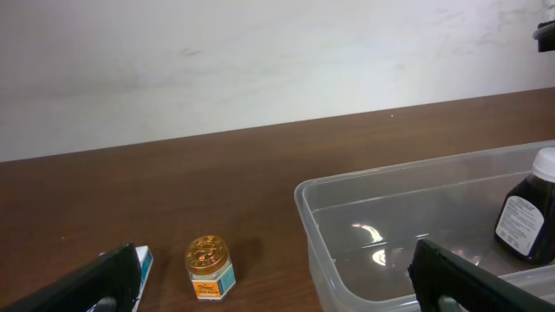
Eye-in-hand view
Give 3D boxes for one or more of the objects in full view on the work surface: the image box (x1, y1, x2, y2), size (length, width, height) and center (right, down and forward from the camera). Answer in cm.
- small jar with gold lid: [185, 236, 236, 300], [4.0, 3.1, 5.3], [-6.1, 11.0, 26.6] cm

